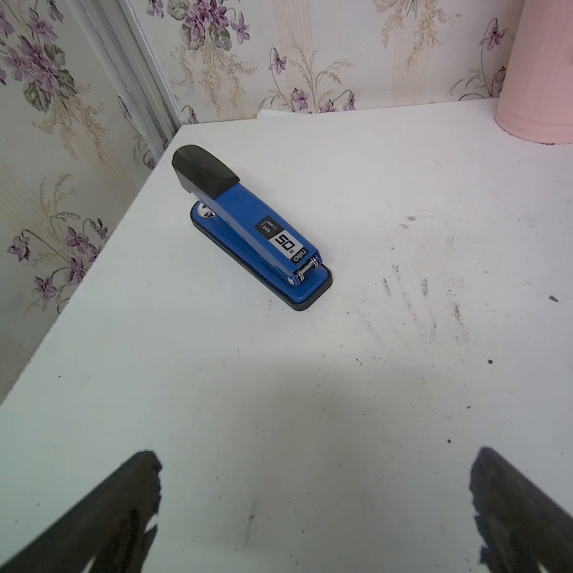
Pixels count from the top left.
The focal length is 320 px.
(1) Which way is the blue stapler @ (230, 216) from the hand, and how far along each of the hand's axes, in cm?
Solution: 5.8 centimetres left; 2.6 centimetres up; 15.5 centimetres forward
